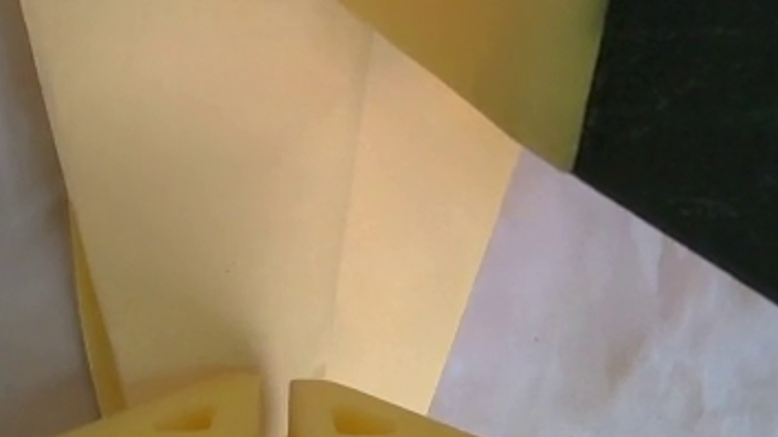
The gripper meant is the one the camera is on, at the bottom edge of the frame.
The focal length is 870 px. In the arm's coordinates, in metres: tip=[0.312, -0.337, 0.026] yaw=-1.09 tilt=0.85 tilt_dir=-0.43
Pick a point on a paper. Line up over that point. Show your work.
Paper: at (286, 194)
Going straight down, the gripper lands at: (212, 395)
Offset right in the picture ≈ 0.009 m
Offset up in the picture ≈ 0.024 m
Picture right, in the arm's axes = (cos(yaw), sin(yaw)) = (cos(-1.09), sin(-1.09)) = (0.462, -0.887)
Picture up, in the arm's axes = (-sin(yaw), cos(yaw)) = (0.887, 0.462)
Move = offset right × picture right + offset up × picture up = 0.009 × (0.462, -0.887) + 0.024 × (0.887, 0.462) = (0.025, 0.003) m
Goal = tip + move = (0.312, -0.337) + (0.025, 0.003) = (0.337, -0.334) m
Distance to move = √(0.025² + 0.003²) = 0.025 m
Lined up already (within 0.02 m)? 0.025 ≥ 0.02, so no
